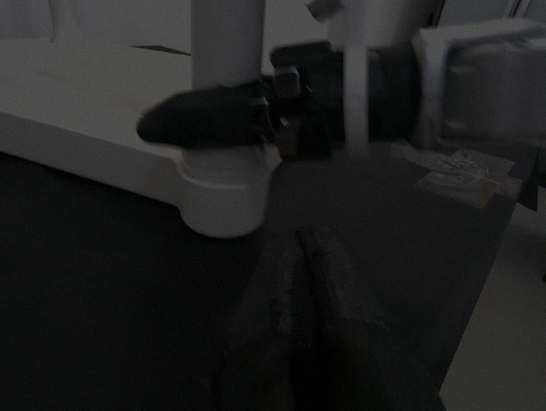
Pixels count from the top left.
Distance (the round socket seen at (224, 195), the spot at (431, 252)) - 16 centimetres
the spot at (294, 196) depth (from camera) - 31 centimetres
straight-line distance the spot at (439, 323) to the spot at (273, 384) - 17 centimetres
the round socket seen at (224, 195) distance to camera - 22 centimetres
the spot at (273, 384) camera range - 6 centimetres
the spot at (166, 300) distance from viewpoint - 20 centimetres
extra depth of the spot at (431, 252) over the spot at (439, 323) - 6 centimetres
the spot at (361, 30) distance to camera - 15 centimetres
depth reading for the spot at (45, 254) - 22 centimetres
